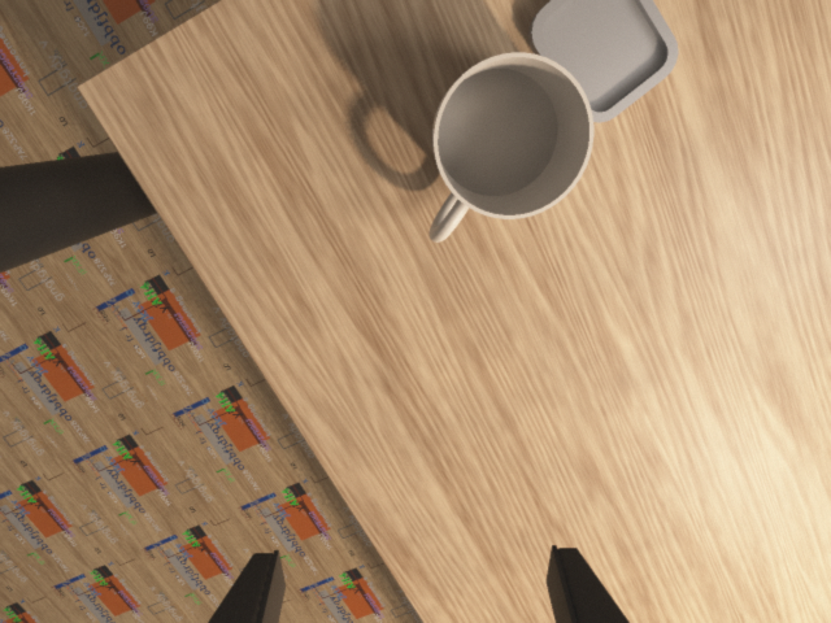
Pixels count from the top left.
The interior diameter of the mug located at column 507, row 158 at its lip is 3.6 inches.
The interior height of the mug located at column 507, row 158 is 3.3 inches.
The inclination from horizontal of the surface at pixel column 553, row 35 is 0 degrees.
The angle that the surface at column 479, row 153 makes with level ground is 0 degrees.
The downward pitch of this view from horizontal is 70 degrees.
